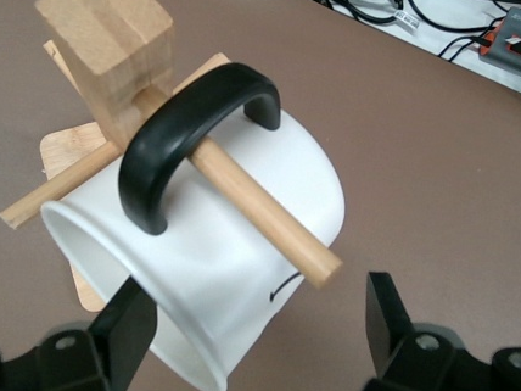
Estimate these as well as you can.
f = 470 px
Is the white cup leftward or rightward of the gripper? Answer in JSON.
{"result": "left"}
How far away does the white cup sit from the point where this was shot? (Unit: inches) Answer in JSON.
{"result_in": 6.0}
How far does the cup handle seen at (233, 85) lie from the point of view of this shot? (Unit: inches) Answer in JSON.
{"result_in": 5.7}
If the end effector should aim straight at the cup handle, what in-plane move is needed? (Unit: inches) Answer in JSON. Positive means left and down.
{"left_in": 0.3, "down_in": -3.0}
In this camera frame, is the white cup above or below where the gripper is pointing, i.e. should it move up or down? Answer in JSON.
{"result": "up"}
